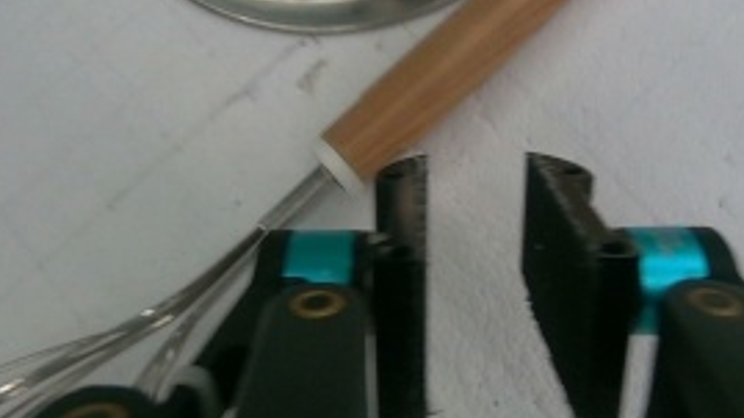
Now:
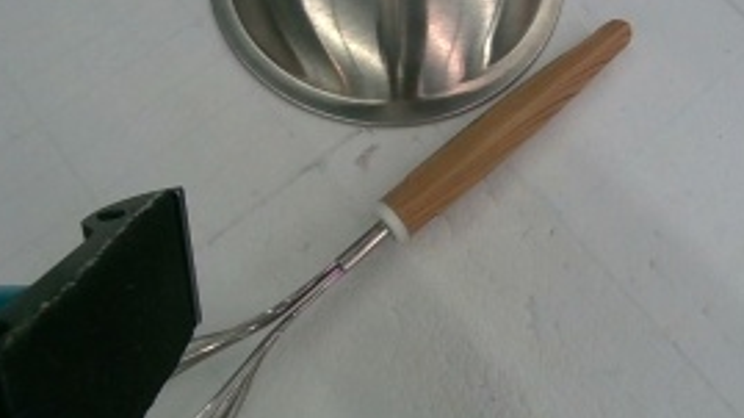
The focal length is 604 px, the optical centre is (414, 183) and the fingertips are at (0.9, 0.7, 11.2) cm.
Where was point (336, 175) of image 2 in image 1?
[272, 105]
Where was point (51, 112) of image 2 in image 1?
out of view
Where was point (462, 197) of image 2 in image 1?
[443, 122]
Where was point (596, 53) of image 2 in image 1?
out of view
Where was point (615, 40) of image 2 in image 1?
out of view
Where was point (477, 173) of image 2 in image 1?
[457, 86]
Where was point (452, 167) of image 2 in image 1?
[416, 82]
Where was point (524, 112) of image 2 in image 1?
out of view
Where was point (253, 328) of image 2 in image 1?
[166, 317]
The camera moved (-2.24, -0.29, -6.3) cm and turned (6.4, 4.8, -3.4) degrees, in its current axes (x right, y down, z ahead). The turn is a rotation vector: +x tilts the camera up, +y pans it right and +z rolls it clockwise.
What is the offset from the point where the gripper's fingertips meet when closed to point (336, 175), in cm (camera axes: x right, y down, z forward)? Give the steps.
Same point in image 1: (272, 105)
Lens distortion: small
With the camera's turn undone = (272, 105) rotated by (-6.4, -4.8, 3.4) degrees = (222, 162)
Shift in x = 222 - 336 = -114 px
Pixels from centre = 222 - 414 = -192 px
Depth = (focal length * move right - pixels from centre * move ahead) / shift = (604 * (-2.24) - (-192) * (-6.3)) / (-114) = (-1352.96 - 1209.6) / (-114) = -2562.56 / (-114) = 22.5 cm
Right of the camera = (x - centre x) * depth / focal length = (336 - 414) * 22.5 / 604 = -2.9 cm
Down from the camera = (y - centre y) * depth / focal length = (175 - 183) * 22.5 / 604 = -0.3 cm
From the fingertips = (right, down, depth) - fingertips = (-2.9, -0.3, 22.5) - (0.9, 0.7, 11.2) = (-3.8, -1.0, 11.3) cm
Between the fingers? no
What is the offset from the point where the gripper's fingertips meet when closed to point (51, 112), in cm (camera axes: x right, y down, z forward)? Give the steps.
Same point in image 1: out of view, so can't triangulate
Depth by eye ≈ 22.9 cm
Right of the camera ≈ -13.9 cm
Down from the camera ≈ -2.8 cm
From the fingertips = (right, down, depth) - fingertips = (-13.9, -2.8, 22.9) - (0.9, 0.7, 11.2) = (-14.8, -3.5, 11.7) cm
Between the fingers? no
